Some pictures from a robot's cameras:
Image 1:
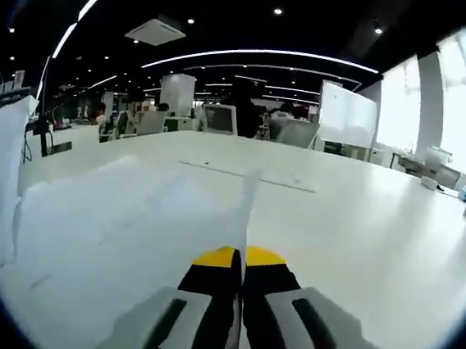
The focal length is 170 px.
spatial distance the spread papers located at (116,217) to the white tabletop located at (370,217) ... 35 cm
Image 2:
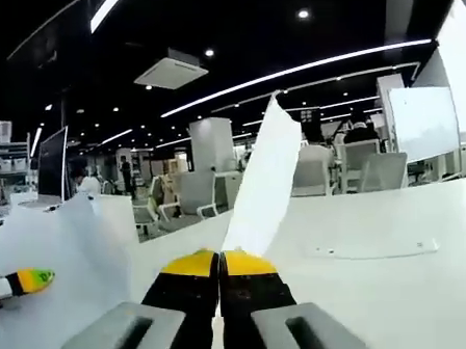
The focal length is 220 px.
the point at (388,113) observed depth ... 426 cm
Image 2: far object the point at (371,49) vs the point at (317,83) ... the point at (317,83)
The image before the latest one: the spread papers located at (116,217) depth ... 16 cm
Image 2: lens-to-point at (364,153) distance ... 195 cm
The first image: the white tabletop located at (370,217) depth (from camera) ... 20 cm
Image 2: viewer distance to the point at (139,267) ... 45 cm
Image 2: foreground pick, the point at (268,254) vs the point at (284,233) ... the point at (268,254)
